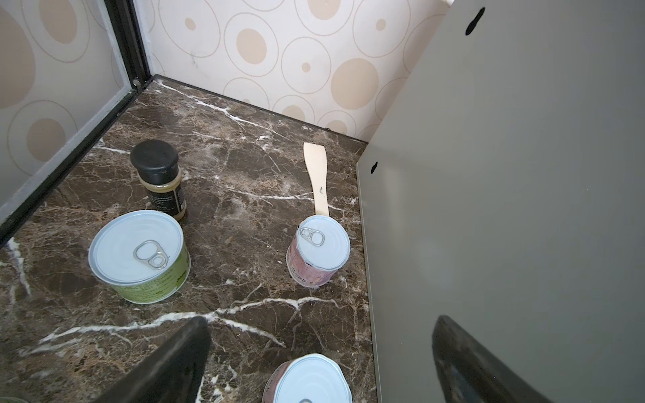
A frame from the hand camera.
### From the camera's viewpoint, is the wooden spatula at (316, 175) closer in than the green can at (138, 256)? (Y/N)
N

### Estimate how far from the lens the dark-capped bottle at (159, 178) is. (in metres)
~0.236m

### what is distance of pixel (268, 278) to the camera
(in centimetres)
~30.6cm

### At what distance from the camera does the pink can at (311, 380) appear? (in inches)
~8.2in

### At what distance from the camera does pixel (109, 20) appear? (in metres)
~0.387m

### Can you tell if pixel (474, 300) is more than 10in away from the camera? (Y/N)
N

